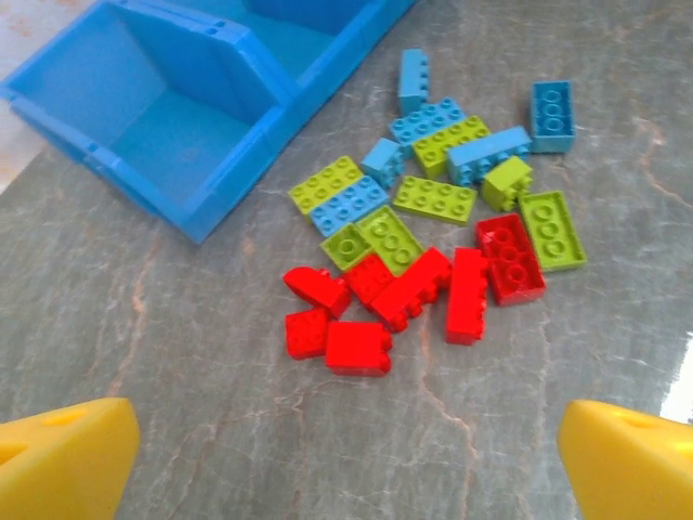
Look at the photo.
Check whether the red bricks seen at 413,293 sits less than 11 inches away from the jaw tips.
yep
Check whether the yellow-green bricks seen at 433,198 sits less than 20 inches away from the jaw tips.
yep
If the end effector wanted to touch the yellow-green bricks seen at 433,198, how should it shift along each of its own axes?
right by 2.9 inches, down by 1.5 inches and forward by 11.0 inches
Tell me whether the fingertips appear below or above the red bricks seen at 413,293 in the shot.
below
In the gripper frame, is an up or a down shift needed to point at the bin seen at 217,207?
down
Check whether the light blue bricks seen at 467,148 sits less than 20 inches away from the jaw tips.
yep
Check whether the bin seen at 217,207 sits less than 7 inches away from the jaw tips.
nope
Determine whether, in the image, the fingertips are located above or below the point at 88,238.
below
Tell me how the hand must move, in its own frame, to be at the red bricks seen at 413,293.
right by 1.8 inches, down by 3.2 inches and forward by 7.6 inches
